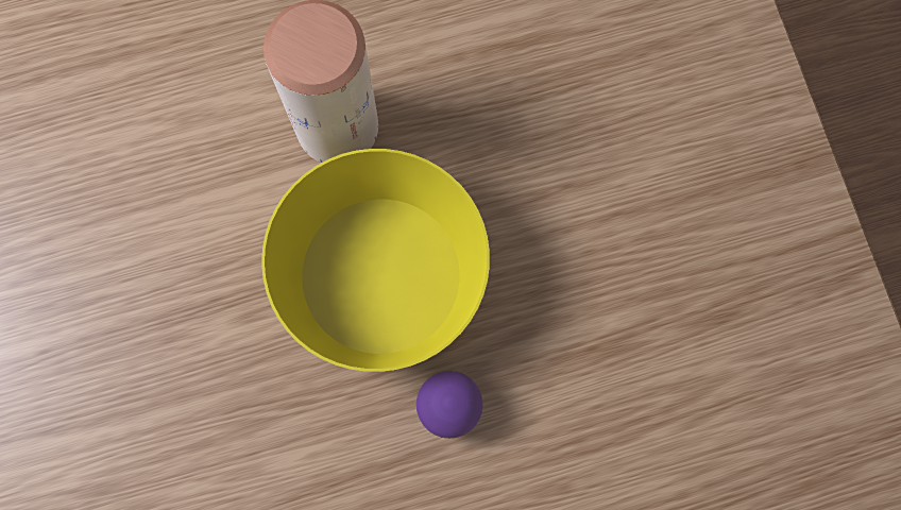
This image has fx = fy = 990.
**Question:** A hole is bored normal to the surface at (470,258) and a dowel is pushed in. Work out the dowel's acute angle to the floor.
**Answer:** roughly 17°

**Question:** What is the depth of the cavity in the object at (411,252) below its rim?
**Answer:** roughly 5.5 centimeters

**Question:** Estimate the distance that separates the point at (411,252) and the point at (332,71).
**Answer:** roughly 15.2 centimeters

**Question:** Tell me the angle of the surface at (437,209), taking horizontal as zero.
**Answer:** roughly 72°

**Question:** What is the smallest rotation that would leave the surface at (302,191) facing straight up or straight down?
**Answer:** roughly 79°

